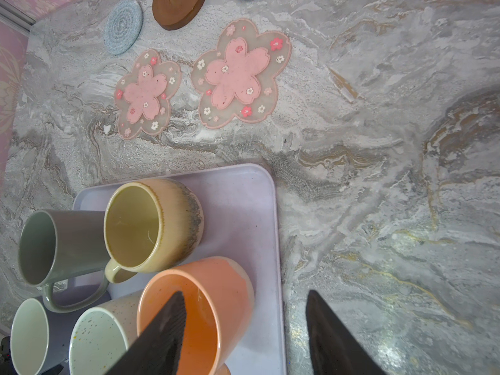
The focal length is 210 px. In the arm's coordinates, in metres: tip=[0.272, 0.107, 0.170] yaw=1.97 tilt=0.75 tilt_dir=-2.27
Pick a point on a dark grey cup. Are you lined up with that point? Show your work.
Dark grey cup: at (61, 242)
Going straight down, the gripper lands at: (296, 255)
Error right in the picture ~ -0.233 m
Error up in the picture ~ 0.016 m
Picture right, in the arm's axes = (cos(yaw), sin(yaw)) = (cos(1.97), sin(1.97)) = (-0.389, 0.921)
Picture up, in the arm's axes = (-sin(yaw), cos(yaw)) = (-0.921, -0.389)
Move = error right * picture right + error up * picture up = -0.233 * (-0.389, 0.921) + 0.016 * (-0.921, -0.389) = (0.076, -0.221) m
Goal = tip + move = (0.272, 0.107) + (0.076, -0.221) = (0.348, -0.114) m
Length of the move = sqrt(0.076**2 + (-0.221)**2) = 0.234 m
Lined up (within 0.02 m)? 0.234 >= 0.02, so no
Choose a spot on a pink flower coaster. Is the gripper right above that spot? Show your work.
Pink flower coaster: at (234, 72)
Going straight down, the gripper lands at: (296, 255)
Error right in the picture ~ -0.073 m
Error up in the picture ~ 0.234 m
Picture right, in the arm's axes = (cos(yaw), sin(yaw)) = (cos(1.97), sin(1.97)) = (-0.389, 0.921)
Picture up, in the arm's axes = (-sin(yaw), cos(yaw)) = (-0.921, -0.389)
Move = error right * picture right + error up * picture up = -0.073 * (-0.389, 0.921) + 0.234 * (-0.921, -0.389) = (-0.187, -0.158) m
Goal = tip + move = (0.272, 0.107) + (-0.187, -0.158) = (0.085, -0.051) m
Length of the move = sqrt((-0.187)**2 + (-0.158)**2) = 0.245 m
Lined up (within 0.02 m)? 0.245 >= 0.02, so no
